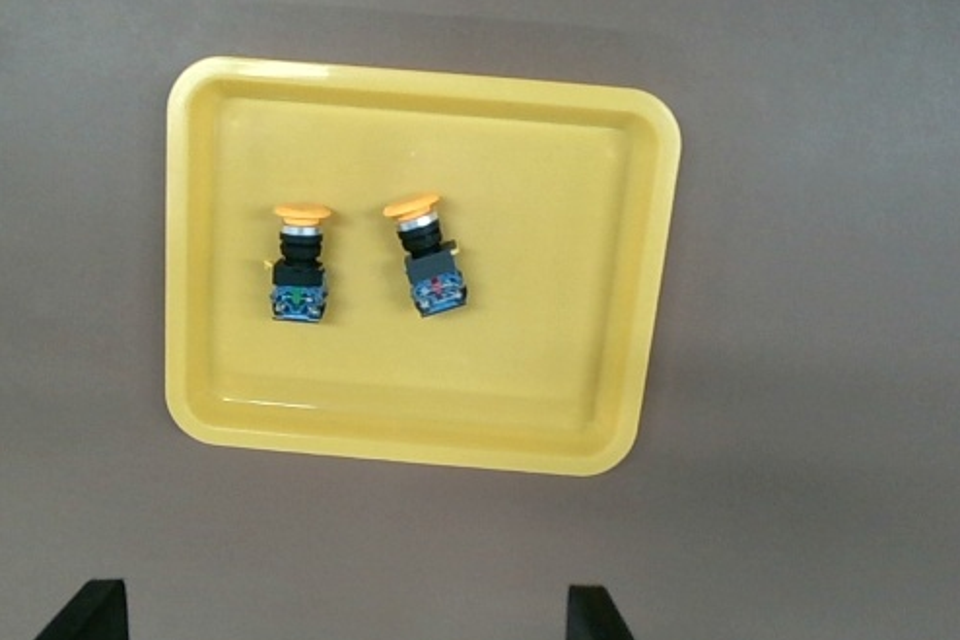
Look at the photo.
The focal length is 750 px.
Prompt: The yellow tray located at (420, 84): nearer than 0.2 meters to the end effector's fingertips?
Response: No.

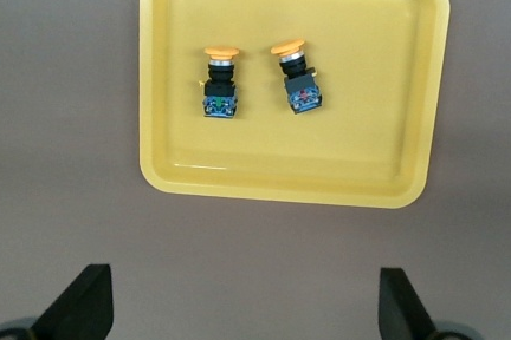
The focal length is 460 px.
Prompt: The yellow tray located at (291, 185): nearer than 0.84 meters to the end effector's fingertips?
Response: Yes.

